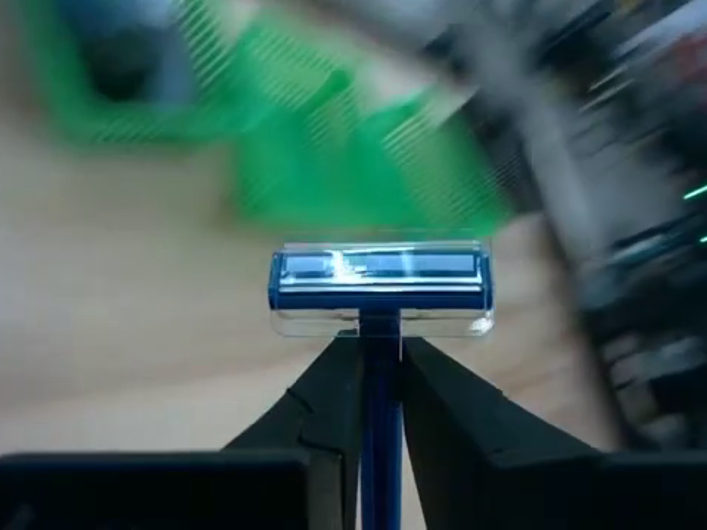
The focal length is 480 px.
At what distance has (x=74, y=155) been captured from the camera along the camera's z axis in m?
0.251

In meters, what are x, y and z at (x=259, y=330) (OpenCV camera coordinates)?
(-0.061, 0.043, 0.308)

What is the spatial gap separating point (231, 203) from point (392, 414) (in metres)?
0.250

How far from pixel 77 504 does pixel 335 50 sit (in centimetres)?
48.5

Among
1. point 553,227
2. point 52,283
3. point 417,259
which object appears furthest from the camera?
point 553,227

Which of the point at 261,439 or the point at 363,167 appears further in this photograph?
the point at 363,167

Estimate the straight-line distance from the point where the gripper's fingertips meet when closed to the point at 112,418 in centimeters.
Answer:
18.1

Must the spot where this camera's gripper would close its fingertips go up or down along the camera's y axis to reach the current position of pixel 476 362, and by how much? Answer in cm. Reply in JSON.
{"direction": "down", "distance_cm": 8.1}

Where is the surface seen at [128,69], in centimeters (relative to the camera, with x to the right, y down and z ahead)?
(-12.2, -10.6, 25.4)

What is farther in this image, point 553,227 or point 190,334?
point 553,227

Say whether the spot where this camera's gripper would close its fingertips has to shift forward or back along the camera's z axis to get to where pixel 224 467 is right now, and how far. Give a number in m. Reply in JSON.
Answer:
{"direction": "back", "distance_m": 0.075}

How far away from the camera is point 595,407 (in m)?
0.692

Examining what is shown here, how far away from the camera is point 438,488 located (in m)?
0.076

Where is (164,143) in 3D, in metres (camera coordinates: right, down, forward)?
(-0.119, -0.076, 0.294)

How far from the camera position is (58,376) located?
0.216m

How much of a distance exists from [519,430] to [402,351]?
0.035 metres

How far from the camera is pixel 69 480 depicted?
3.4 cm

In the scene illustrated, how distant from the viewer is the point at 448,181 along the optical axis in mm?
529

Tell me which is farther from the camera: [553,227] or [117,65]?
[553,227]

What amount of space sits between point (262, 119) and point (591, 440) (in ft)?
1.959

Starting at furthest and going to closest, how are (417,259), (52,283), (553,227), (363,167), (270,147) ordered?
(553,227), (363,167), (270,147), (52,283), (417,259)

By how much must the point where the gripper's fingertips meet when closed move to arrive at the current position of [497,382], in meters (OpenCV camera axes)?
(0.147, 0.106, 0.406)

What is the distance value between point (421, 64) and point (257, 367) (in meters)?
0.451

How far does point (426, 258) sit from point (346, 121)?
0.368 meters

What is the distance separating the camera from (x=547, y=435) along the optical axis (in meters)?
0.063

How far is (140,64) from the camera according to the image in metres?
0.256

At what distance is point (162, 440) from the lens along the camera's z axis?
0.796 ft
